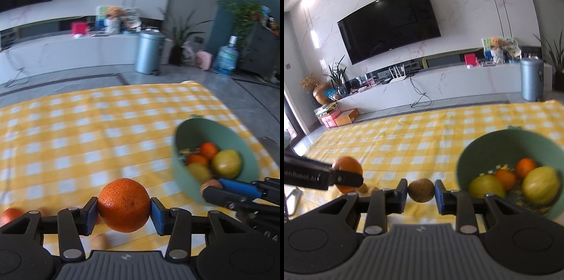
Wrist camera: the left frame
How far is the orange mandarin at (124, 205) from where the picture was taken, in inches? I'd say 5.2 in.
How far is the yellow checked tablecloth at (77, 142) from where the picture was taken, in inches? I'd say 15.3 in.
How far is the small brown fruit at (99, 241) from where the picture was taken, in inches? I'd say 9.6 in.
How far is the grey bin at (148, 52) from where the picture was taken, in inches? I'd say 54.9 in.
